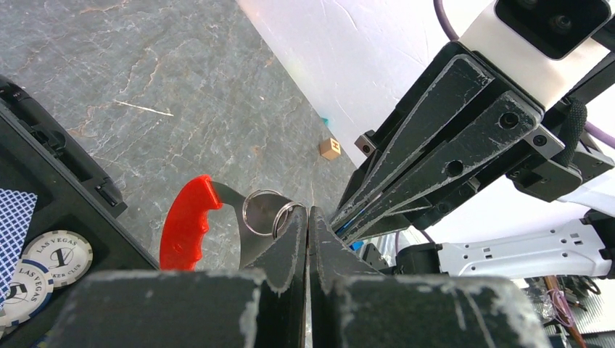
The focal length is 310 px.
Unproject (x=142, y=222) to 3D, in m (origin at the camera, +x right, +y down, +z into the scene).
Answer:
(-0.172, 0.048, 0.315)

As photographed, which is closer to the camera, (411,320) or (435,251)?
(411,320)

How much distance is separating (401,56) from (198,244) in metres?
0.591

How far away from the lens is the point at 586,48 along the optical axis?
140 mm

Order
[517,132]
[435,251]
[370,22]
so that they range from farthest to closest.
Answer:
[370,22] > [435,251] > [517,132]

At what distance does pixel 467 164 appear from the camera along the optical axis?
15.5 centimetres

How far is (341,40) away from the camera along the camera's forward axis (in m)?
0.661

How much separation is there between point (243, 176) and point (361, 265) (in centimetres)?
38.4

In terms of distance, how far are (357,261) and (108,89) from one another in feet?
1.225

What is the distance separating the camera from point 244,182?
1.465 ft

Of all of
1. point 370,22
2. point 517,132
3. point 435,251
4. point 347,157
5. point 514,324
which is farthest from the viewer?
point 347,157

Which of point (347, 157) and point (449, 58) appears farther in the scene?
point (347, 157)

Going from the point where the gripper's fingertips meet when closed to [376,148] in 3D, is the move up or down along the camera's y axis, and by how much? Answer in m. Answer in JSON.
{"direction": "up", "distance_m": 0.036}

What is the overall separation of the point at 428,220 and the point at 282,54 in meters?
0.613

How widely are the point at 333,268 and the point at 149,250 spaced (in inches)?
11.32

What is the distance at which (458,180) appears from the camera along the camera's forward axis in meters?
0.180

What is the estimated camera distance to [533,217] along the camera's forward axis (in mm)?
706

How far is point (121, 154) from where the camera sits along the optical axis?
328mm

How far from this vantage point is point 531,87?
0.154 meters

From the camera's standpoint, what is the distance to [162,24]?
1.492 feet

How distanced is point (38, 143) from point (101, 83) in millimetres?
147

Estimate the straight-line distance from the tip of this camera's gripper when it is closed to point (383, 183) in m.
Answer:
0.042

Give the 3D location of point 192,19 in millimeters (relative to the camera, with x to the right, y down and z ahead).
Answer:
(-197, -256, 512)

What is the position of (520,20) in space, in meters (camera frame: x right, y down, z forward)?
(0.098, -0.073, 0.147)

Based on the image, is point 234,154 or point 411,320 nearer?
point 411,320

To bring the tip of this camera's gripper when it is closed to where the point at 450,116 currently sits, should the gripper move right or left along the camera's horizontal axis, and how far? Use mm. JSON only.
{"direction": "right", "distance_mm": 71}

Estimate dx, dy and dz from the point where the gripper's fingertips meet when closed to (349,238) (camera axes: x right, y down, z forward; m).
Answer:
(0.020, 0.013, 0.009)
